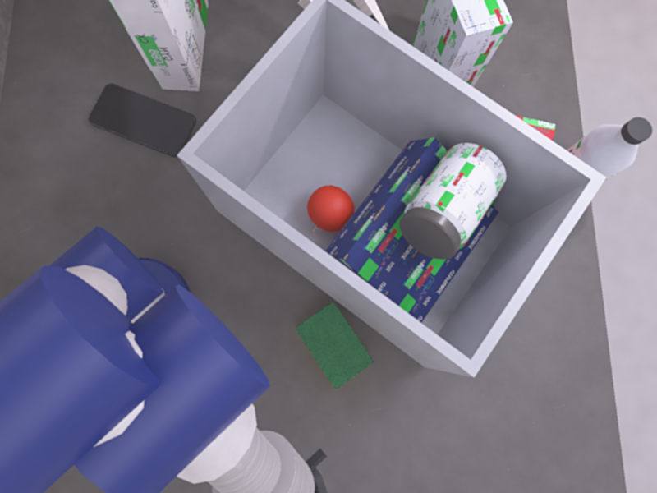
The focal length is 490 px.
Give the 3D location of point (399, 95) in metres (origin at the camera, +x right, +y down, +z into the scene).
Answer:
(0.092, -0.195, 0.628)

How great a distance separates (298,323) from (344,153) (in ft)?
0.881

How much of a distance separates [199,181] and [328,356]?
0.927 feet

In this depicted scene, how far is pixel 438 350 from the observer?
482 millimetres

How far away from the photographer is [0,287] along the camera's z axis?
699 millimetres

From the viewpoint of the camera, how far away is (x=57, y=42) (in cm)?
77.8

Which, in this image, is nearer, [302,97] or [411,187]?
[411,187]

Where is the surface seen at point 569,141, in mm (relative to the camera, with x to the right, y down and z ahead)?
(381, -166, 768)

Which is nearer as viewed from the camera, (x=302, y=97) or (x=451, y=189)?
(x=451, y=189)

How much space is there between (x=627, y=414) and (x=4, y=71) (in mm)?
1611

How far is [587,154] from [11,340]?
2.140ft

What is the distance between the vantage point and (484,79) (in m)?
0.786

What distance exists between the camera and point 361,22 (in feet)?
1.811

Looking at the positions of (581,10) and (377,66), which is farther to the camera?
(581,10)

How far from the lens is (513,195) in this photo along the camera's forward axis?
65.4 cm

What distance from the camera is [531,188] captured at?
2.004 ft

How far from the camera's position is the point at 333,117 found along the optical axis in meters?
0.762
